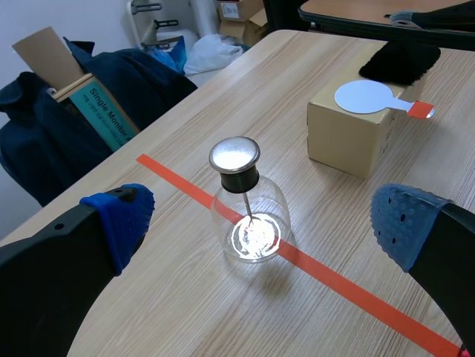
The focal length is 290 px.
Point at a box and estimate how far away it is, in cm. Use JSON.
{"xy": [240, 10], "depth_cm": 203.1}
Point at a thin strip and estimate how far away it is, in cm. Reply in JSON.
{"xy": [433, 342], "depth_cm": 27.7}
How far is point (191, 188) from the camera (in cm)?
47.3
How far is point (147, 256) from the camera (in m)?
0.407
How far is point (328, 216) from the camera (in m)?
0.388
